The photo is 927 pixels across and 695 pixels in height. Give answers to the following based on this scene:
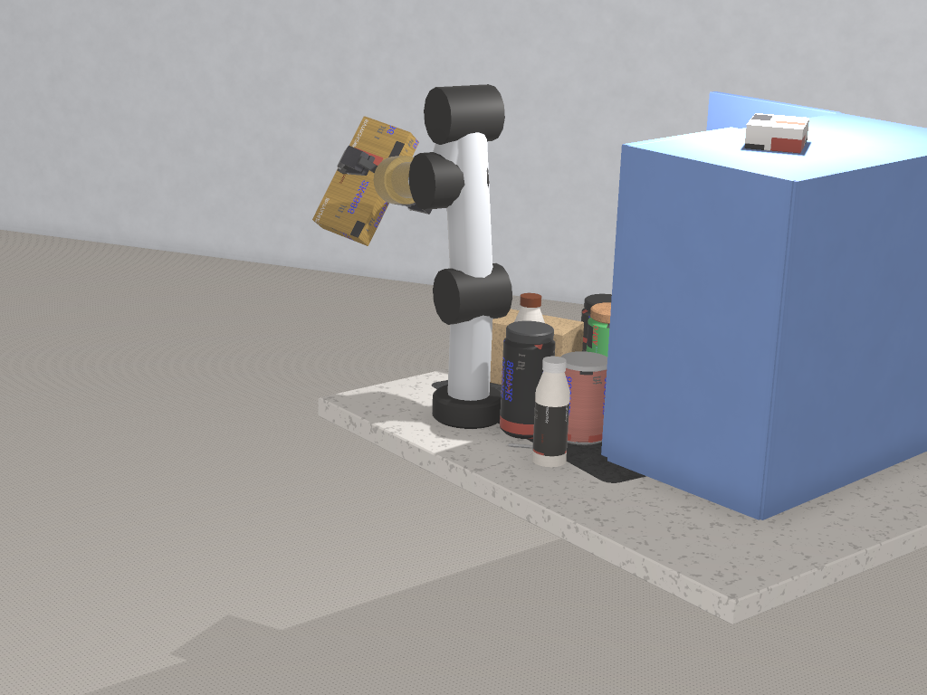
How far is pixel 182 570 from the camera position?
3229mm

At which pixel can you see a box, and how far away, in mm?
(357, 193), 2445 mm

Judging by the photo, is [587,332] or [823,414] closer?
[823,414]

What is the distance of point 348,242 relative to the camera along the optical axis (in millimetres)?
5324

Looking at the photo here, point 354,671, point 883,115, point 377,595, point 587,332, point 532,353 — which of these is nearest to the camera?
point 532,353

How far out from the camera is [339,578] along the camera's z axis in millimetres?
3220

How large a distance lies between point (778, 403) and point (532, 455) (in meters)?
0.350

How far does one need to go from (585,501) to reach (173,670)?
112.8cm

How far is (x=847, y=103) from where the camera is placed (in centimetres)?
468.8

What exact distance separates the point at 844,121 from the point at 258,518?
169.6cm

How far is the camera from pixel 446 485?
12.105 feet

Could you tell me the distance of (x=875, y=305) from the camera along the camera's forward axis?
80.12 inches

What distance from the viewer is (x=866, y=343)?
6.701 feet

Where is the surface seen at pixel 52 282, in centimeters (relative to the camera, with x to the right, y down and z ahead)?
(-128.5, -20.2, 513.5)

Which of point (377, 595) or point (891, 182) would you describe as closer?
point (891, 182)

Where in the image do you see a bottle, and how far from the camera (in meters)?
[551, 414], 2.094 meters

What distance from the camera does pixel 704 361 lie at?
1.993 m

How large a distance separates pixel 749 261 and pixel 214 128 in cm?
368.8

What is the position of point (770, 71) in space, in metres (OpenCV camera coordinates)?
(0.885, -0.796, 4.733)
